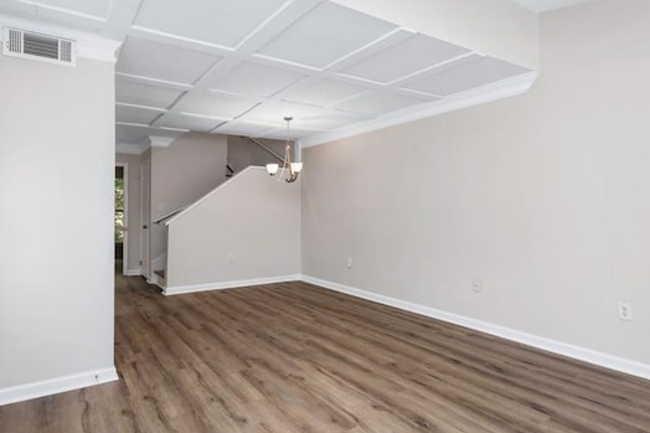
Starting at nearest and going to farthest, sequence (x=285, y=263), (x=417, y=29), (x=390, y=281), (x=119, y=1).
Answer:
1. (x=119, y=1)
2. (x=417, y=29)
3. (x=390, y=281)
4. (x=285, y=263)

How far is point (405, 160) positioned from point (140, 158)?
556 cm

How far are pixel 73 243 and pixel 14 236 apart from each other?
35cm

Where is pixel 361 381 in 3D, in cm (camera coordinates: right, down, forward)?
(27, 126, 298)

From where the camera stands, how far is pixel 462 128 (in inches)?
179

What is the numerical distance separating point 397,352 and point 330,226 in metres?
3.16

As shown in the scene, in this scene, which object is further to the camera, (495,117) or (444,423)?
(495,117)

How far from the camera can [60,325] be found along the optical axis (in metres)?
2.63

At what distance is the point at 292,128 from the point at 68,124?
365 centimetres

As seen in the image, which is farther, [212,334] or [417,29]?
[212,334]

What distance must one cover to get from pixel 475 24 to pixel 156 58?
261 cm

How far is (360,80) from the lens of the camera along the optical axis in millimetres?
3850

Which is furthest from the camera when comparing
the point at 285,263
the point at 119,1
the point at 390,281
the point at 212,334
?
the point at 285,263

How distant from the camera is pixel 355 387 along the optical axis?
9.42ft

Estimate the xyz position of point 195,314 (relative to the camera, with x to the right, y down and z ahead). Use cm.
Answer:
(-161, 122, 471)

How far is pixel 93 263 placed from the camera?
277 cm

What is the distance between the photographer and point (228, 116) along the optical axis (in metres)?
5.24

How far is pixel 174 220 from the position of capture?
19.3 feet

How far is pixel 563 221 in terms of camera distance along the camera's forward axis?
372 cm

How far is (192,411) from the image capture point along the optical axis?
2.44 meters

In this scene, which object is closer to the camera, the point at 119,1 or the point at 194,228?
the point at 119,1

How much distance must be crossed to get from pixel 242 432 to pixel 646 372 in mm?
3147

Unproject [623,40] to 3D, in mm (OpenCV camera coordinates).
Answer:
(2415, -1430, 3387)
